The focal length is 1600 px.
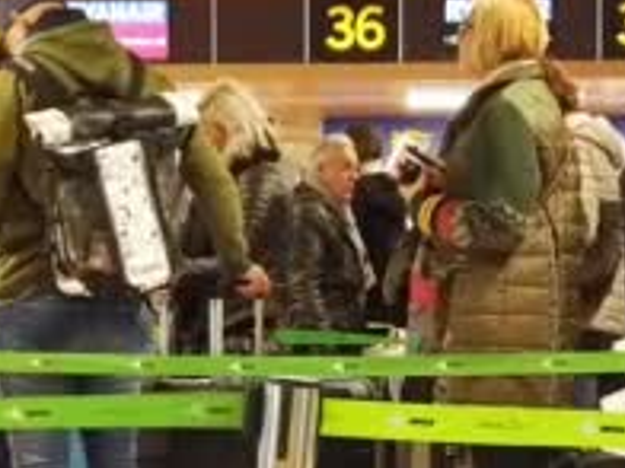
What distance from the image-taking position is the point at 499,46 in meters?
3.45

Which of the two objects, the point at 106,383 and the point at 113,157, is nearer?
the point at 113,157

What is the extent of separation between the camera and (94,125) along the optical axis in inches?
133

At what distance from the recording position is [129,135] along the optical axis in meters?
3.42

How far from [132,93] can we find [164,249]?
38 cm

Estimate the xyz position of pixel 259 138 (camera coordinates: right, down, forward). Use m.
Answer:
(-0.16, -0.28, 4.75)

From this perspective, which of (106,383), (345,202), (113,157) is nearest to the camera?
(113,157)

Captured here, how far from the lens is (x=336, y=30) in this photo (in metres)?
8.17

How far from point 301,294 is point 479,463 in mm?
1877

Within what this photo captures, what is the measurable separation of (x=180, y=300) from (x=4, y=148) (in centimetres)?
159

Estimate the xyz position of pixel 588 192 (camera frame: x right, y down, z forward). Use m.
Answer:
(0.64, -0.10, 3.68)

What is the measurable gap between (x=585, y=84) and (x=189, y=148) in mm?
4903

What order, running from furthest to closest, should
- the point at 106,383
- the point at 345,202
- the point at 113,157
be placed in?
the point at 345,202 > the point at 106,383 > the point at 113,157

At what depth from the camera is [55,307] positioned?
11.3 ft

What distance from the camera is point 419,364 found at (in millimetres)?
3307

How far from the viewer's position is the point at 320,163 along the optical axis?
5.83 m

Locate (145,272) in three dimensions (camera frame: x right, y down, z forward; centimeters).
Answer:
(-35, 8, 335)

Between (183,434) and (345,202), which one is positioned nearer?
(183,434)

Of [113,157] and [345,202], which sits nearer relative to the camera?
[113,157]

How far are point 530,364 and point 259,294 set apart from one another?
3.94 ft

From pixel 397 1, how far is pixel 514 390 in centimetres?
504

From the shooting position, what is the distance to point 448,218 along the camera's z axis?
131 inches

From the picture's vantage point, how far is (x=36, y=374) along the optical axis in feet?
11.3
